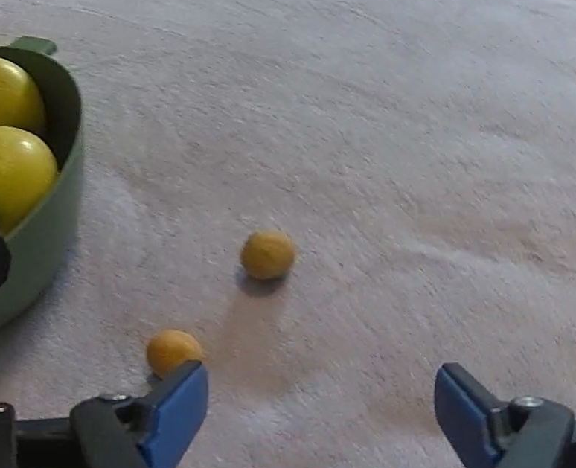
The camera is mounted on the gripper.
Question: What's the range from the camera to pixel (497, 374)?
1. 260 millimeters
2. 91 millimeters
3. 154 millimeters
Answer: 1. 260 millimeters

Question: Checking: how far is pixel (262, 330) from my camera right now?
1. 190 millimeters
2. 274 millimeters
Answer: 2. 274 millimeters

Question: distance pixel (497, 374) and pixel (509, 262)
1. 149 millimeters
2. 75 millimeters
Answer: 2. 75 millimeters

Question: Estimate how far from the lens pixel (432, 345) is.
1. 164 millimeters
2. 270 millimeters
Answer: 2. 270 millimeters

